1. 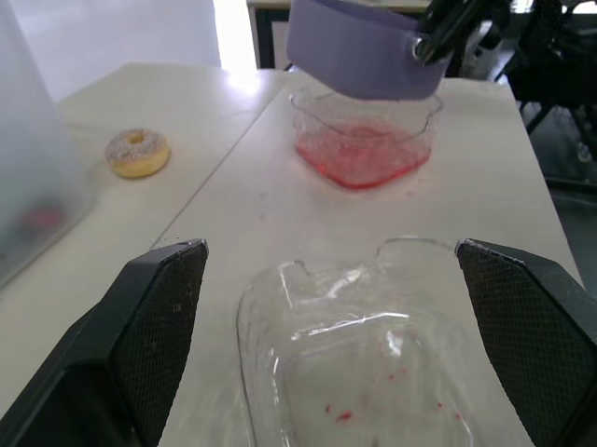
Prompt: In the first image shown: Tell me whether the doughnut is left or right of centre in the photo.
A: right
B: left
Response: B: left

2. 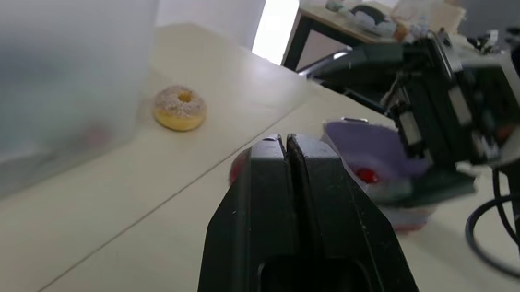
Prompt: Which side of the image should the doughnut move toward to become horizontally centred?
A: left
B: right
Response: B: right

